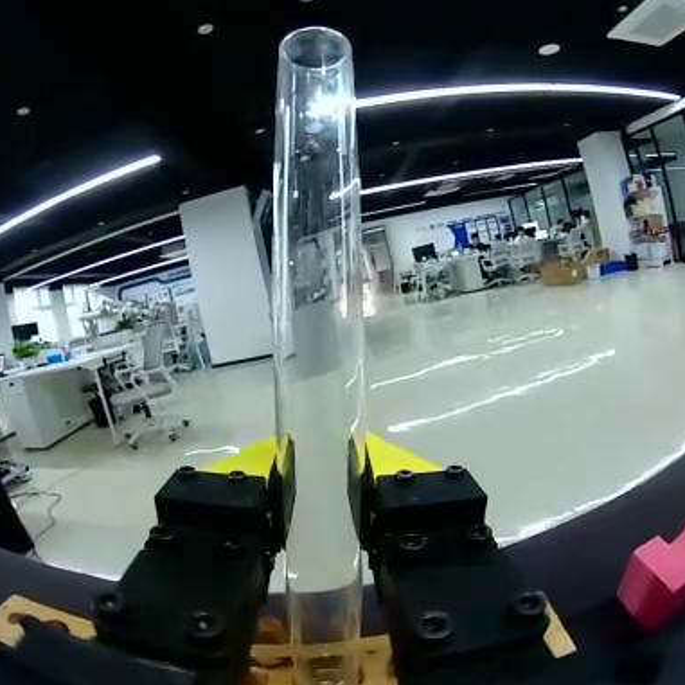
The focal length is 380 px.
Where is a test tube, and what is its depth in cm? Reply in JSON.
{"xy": [317, 286], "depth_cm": 9.0}
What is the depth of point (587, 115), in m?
4.259
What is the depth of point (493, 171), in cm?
536.1
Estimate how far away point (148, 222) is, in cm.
506.7
